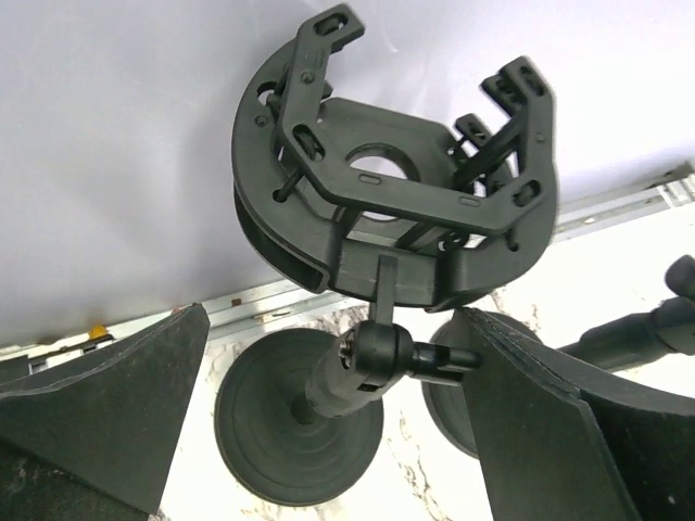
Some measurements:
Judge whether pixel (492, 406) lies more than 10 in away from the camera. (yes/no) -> no
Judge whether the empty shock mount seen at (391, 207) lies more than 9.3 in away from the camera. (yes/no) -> no
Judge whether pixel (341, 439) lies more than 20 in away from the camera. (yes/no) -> no
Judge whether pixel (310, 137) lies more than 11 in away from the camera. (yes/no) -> no
